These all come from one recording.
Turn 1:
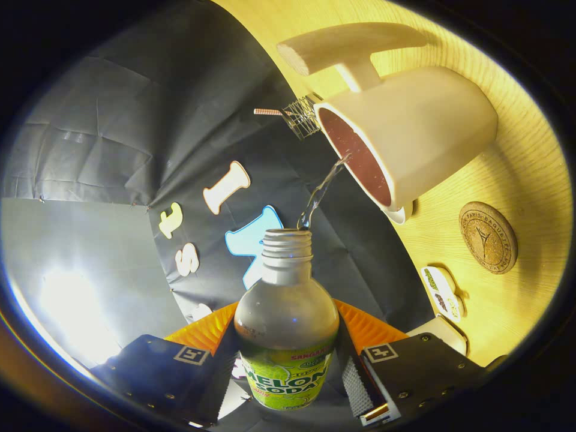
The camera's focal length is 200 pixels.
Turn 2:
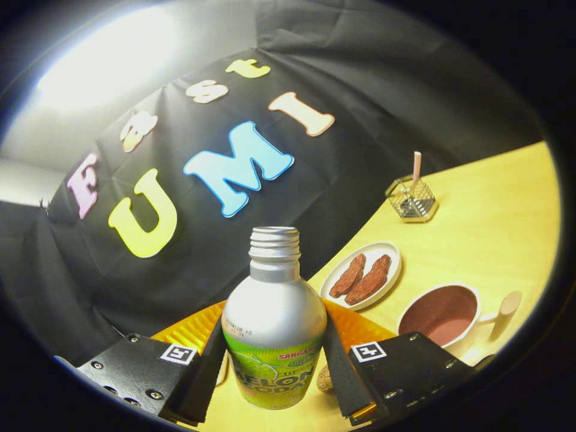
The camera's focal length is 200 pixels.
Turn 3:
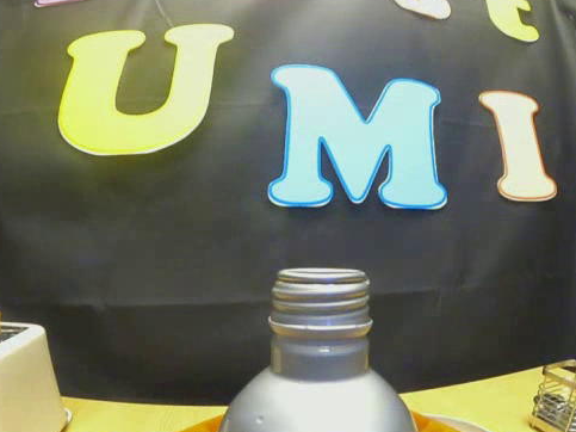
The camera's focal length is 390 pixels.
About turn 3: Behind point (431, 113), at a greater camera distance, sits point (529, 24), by 14.9 centimetres.
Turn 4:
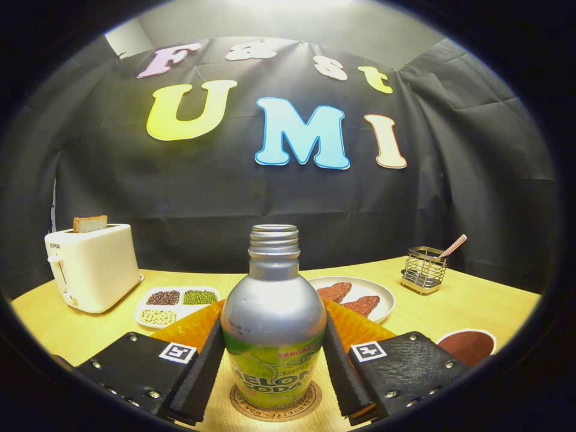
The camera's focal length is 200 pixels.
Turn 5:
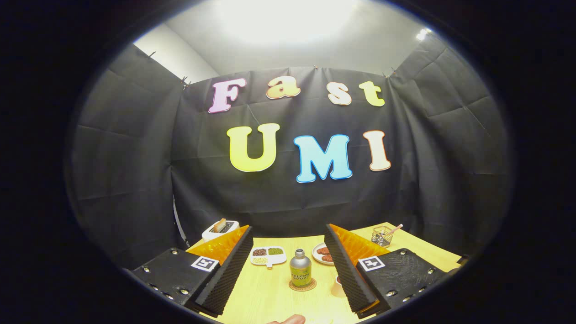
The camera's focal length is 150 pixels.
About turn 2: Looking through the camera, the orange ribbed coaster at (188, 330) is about 8.2 centimetres away.
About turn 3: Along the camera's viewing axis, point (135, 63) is 61.7 centimetres out.
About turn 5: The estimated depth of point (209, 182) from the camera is 79.1 centimetres.
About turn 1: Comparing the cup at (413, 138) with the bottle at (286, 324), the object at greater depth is the bottle.
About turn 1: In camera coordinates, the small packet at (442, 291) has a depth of 23.8 centimetres.
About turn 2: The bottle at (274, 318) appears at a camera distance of 8.4 centimetres.
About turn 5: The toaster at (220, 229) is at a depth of 52.4 centimetres.
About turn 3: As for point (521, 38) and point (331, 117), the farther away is point (521, 38).
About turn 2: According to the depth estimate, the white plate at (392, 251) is 36.3 centimetres from the camera.
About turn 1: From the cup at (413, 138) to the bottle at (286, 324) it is 10.8 centimetres.
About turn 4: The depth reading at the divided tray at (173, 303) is 26.6 centimetres.
